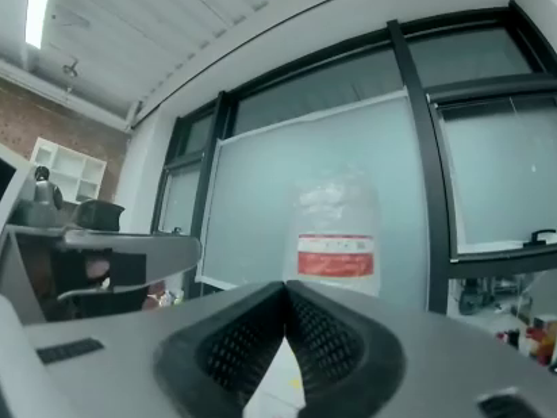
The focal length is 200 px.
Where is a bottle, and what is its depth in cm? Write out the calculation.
Position in the image: (334, 227)
Edges: (293, 221), (378, 237)
Apparent size = √((378 − 293)² + (237 − 221)²) = 86 px
True size ≈ 21.7 cm
Depth = focal length × true size ÷ apparent size = 200 × 21.7 ÷ 86 = 50.5 cm
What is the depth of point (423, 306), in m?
0.708
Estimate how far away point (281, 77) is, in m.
1.630
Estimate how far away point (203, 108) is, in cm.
219.4
